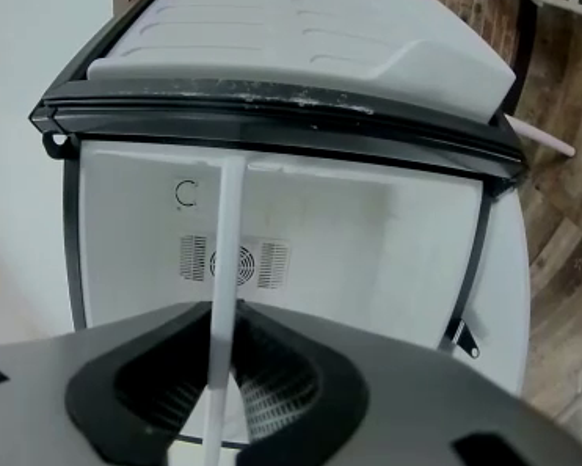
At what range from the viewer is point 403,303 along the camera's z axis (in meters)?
0.354

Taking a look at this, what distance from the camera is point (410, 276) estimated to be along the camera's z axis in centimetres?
34.7

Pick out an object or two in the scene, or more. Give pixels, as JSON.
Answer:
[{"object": "shelf", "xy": [225, 273]}]

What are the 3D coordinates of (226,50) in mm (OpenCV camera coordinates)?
(-48, -160, 165)

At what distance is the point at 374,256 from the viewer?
17.33 inches

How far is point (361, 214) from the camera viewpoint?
0.435 meters

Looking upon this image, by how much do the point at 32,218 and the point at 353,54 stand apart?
134.8 cm

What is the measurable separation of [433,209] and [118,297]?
0.423 m

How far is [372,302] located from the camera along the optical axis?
1.431 feet

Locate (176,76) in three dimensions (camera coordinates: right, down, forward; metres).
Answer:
(-0.075, -0.109, 0.128)

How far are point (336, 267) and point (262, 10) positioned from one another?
0.426m

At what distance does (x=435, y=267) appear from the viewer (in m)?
0.300

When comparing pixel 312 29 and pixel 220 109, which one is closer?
pixel 220 109

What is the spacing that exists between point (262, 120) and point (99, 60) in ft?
0.468

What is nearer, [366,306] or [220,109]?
[220,109]

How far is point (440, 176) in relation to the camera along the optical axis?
0.226m

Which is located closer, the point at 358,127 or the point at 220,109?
the point at 220,109

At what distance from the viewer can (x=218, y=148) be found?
0.590 ft
